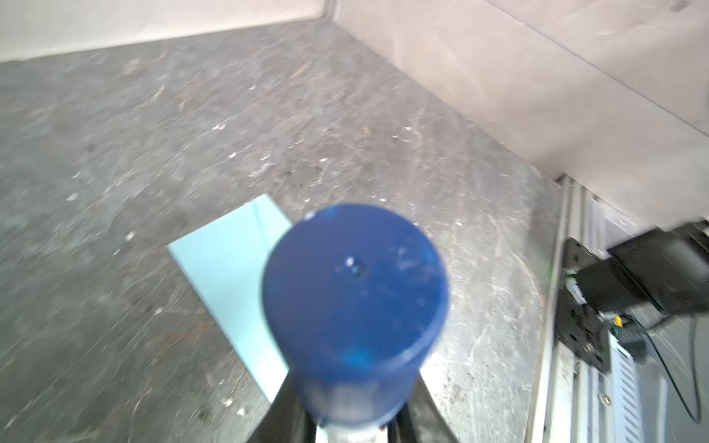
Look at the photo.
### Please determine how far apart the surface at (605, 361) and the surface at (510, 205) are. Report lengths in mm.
Approximately 234 mm.

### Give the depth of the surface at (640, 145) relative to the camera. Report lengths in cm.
Approximately 48.1 cm.

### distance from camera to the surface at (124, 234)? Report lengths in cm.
Approximately 23.9 cm.

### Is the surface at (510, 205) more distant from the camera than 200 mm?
Yes.

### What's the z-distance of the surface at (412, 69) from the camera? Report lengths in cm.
Approximately 66.5 cm.

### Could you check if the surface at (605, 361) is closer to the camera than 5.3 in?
No.

